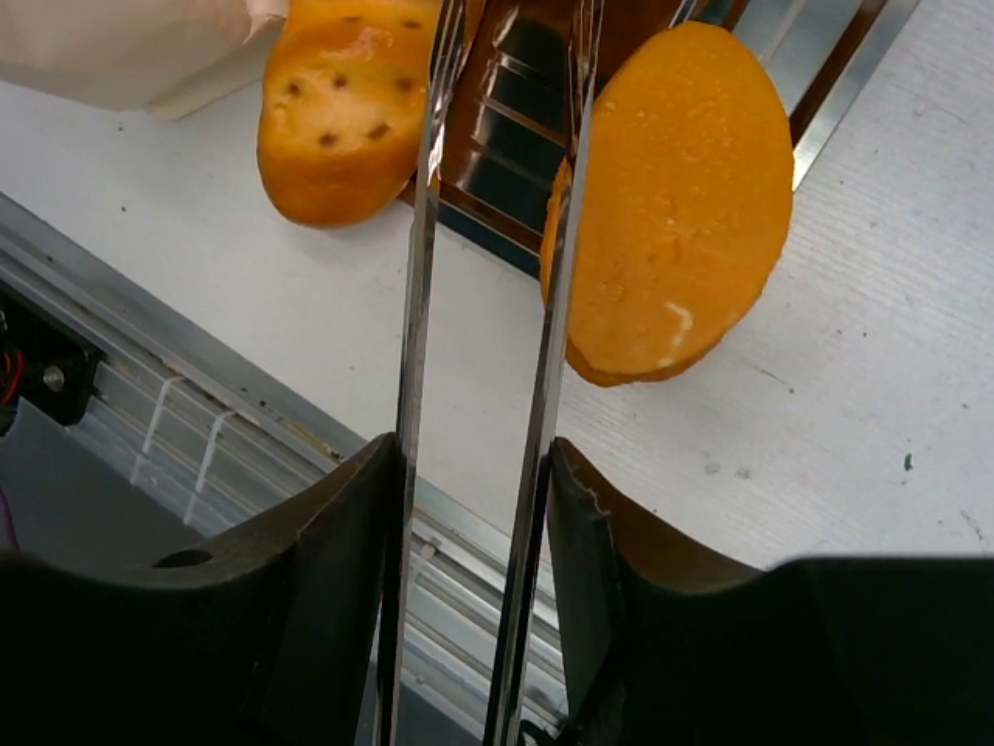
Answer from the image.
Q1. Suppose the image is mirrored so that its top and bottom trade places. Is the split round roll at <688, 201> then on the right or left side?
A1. right

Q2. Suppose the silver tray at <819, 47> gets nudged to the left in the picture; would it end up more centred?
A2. yes

